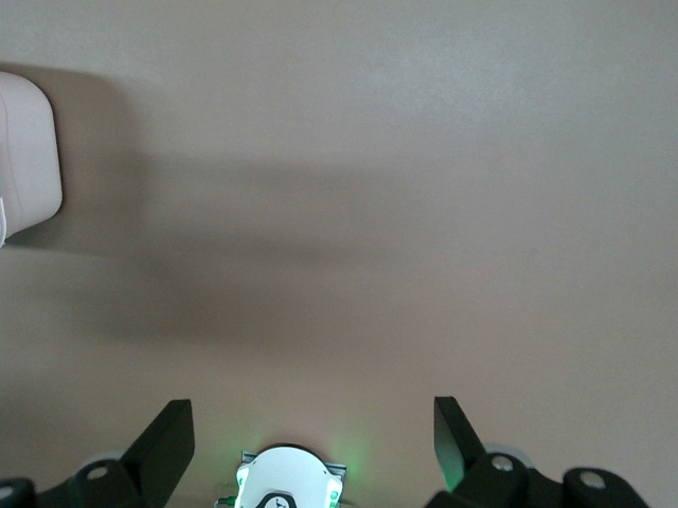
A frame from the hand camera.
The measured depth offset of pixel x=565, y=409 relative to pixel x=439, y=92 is 13.1 centimeters.
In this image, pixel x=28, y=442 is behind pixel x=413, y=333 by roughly 13.8 centimeters.
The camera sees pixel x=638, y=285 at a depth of 56.4 centimeters.
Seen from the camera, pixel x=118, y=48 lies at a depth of 52.2 centimeters.
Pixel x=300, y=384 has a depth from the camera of 66.4 centimeters.
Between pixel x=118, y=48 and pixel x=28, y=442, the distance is 72.2 centimeters.
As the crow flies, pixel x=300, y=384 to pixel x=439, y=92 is 48.0 centimeters.
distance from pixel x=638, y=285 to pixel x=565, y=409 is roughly 22.2 centimeters
